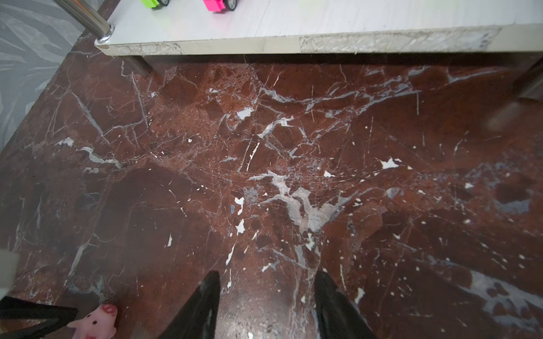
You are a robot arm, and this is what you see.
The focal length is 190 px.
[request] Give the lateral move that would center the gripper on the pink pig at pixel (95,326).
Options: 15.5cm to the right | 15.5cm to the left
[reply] 15.5cm to the left
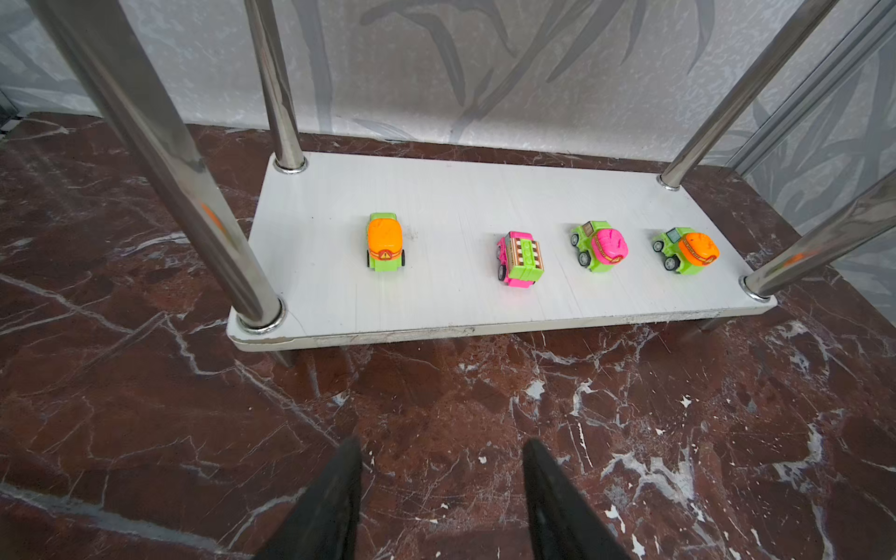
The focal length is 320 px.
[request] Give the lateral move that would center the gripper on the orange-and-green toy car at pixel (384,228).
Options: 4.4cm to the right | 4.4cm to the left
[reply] 4.4cm to the left
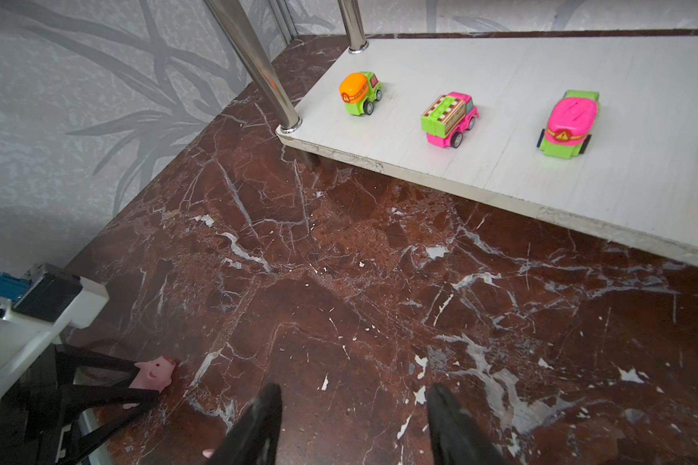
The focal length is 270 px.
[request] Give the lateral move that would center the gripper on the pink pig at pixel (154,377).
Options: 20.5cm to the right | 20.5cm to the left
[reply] 20.5cm to the left
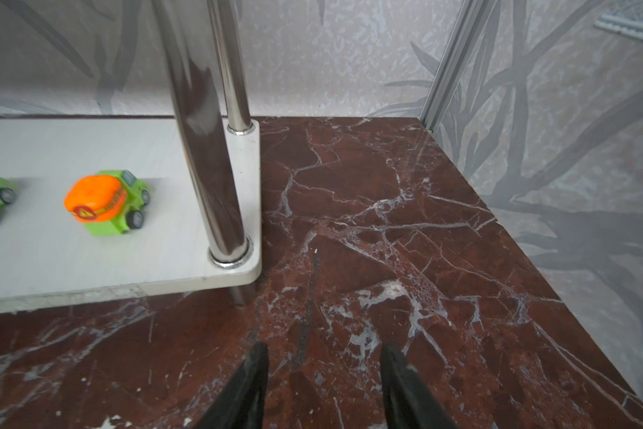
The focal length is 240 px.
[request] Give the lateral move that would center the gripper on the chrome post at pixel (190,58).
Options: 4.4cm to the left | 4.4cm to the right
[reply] 4.4cm to the left
